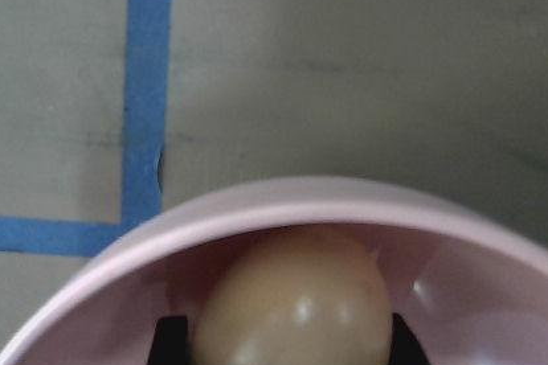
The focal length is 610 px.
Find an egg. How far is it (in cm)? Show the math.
Position in the image: (294, 327)
Opposite edges: (192, 335), (391, 335)
Size in the image = 391 - 192 = 199 px
Real size ≈ 4.5 cm
Depth = focal length · real size / size in the image = 610 · 4.5 / 199 = 13.8 cm
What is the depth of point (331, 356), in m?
0.124
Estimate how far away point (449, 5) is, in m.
0.138
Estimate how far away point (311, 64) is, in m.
0.142
